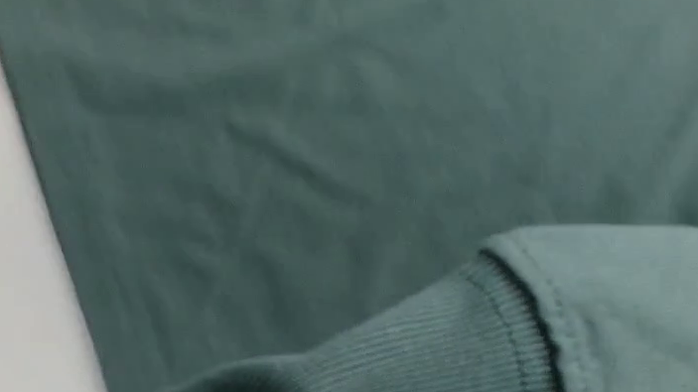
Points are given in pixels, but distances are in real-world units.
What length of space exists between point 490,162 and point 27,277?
0.18 meters

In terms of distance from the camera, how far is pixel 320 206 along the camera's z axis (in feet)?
1.13

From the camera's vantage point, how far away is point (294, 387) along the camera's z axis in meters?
0.12

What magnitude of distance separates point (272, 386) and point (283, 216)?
23.3 cm

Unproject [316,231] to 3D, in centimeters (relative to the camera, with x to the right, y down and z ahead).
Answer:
(-1.3, 1.4, 34.3)

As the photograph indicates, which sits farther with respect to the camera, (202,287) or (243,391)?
(202,287)

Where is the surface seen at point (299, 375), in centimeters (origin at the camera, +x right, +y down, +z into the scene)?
(-0.6, 2.4, 11.7)

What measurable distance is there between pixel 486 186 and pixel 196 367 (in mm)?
127

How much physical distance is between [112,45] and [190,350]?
134mm

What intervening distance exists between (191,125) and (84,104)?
47 millimetres

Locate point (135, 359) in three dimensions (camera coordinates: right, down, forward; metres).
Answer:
(-0.081, 0.063, 0.335)

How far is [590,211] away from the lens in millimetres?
313

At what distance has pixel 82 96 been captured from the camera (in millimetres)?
369

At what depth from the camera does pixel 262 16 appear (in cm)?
37.0

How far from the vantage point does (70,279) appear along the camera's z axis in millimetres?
347

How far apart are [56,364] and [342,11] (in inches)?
7.09

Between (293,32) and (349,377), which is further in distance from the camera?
(293,32)

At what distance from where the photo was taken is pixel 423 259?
32.4cm

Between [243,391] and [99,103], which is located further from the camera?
[99,103]

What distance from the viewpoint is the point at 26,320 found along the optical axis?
0.34 metres

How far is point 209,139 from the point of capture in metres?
0.36
